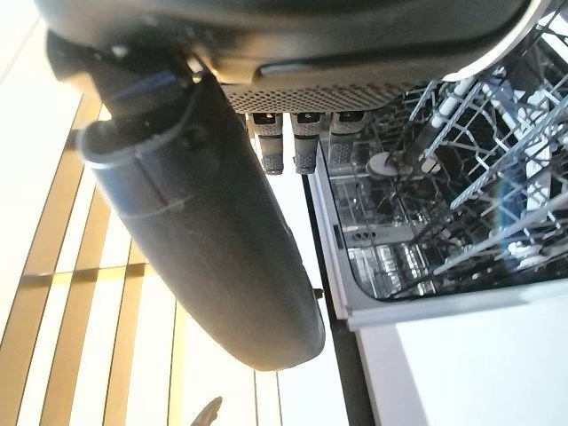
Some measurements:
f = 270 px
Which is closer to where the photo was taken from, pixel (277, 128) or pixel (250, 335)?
pixel (250, 335)
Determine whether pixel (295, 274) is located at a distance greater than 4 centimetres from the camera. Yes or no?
Yes
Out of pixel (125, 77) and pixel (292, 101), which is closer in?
pixel (125, 77)
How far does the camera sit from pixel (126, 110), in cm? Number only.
4.9
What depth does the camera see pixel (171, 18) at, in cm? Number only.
3.8
